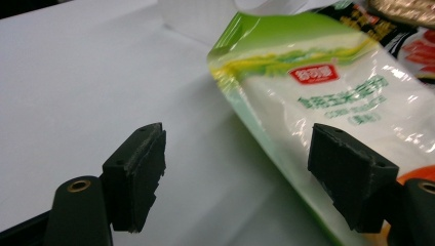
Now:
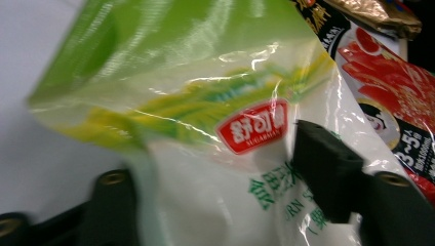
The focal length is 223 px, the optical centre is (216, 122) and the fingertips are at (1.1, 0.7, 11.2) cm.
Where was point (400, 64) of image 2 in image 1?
out of view
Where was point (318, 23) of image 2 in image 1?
[383, 32]
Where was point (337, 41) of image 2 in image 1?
[401, 41]
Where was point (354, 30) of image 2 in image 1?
[421, 33]
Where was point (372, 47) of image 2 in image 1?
out of view
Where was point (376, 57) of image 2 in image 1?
out of view
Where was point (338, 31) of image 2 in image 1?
[403, 35]
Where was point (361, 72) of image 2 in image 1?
[425, 58]
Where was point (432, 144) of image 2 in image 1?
out of view
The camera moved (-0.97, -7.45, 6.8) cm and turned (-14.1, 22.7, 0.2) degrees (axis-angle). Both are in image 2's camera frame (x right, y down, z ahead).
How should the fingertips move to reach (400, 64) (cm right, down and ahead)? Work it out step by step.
Same point in image 1: out of view, so can't triangulate
Estimated depth ≈ 17.6 cm
Right of the camera ≈ 14.7 cm
Down from the camera ≈ -4.7 cm
From the fingertips = (right, down, depth) - fingertips = (14.7, -4.7, 17.6) - (1.1, 0.7, 11.2) = (13.6, -5.4, 6.4) cm
If I closed now, would that point be between the fingertips? no
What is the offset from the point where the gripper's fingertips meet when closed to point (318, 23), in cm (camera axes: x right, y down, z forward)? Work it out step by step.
Same point in image 1: (383, 32)
Lens distortion: small
With the camera's turn undone = (383, 32) rotated by (14.1, -22.7, -0.2) degrees = (283, -15)
Shift in y = -15 - 23 = -38 px
Pixels from centre = -15 - 122 = -137 px
Depth = (focal length * move down - pixels from centre * move ahead) / shift = (223 * (-7.45) - (-137) * 6.8) / (-38) = (-1661.35 - (-931.6)) / (-38) = -729.75 / (-38) = 19.2 cm
Right of the camera ≈ 8.9 cm
Down from the camera ≈ -8.7 cm
From the fingertips = (right, down, depth) - fingertips = (8.9, -8.7, 19.2) - (1.1, 0.7, 11.2) = (7.8, -9.4, 8.0) cm
If I closed now, would that point be between the fingertips? no
